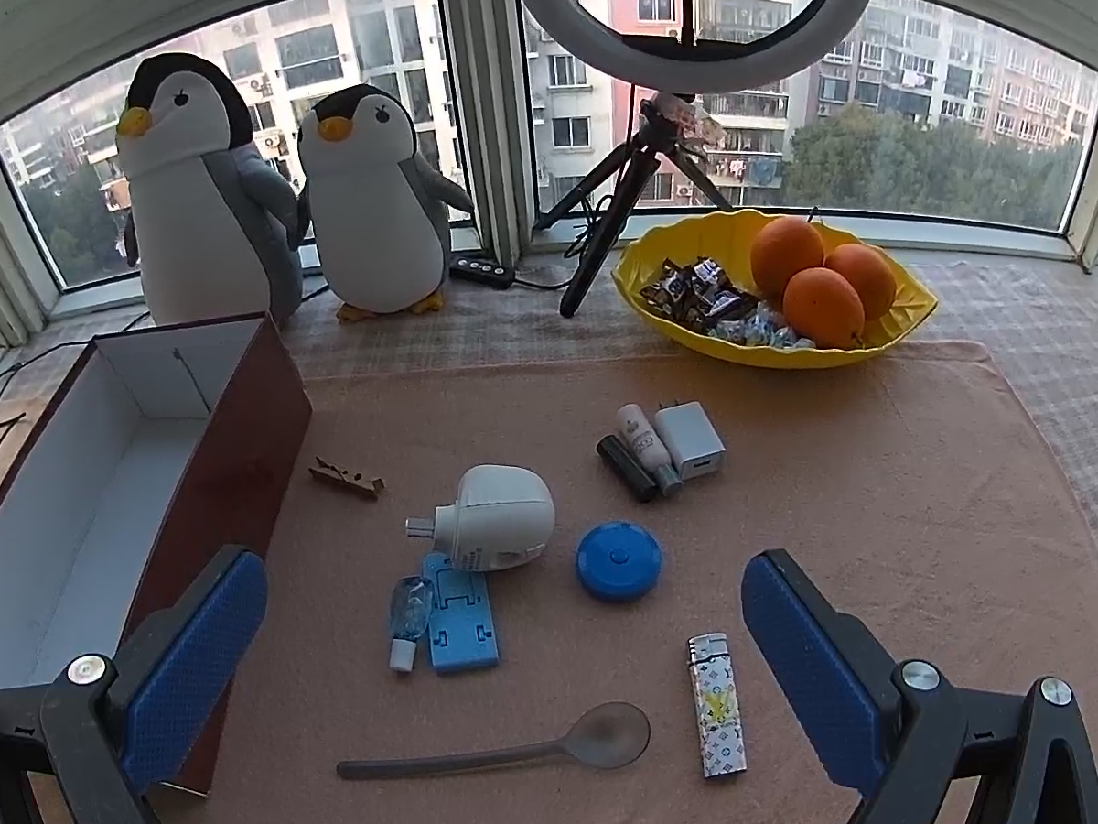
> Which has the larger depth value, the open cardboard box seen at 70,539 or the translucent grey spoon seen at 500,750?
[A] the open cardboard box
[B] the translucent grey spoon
A
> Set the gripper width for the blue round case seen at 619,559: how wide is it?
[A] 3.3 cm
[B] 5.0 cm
B
